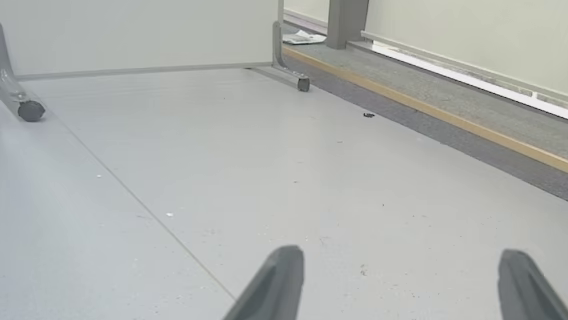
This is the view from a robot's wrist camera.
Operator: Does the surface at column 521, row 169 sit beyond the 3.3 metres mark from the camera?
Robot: no
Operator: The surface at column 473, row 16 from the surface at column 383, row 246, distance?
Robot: approximately 1.05 metres
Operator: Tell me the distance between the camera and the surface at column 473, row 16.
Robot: approximately 1.69 metres
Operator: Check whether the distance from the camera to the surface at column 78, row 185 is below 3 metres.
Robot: yes
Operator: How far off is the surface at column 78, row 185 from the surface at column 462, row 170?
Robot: approximately 0.99 metres
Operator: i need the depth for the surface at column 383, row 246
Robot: approximately 1.04 metres
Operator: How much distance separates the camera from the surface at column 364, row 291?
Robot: approximately 0.91 metres
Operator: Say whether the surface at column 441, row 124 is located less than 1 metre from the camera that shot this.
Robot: no
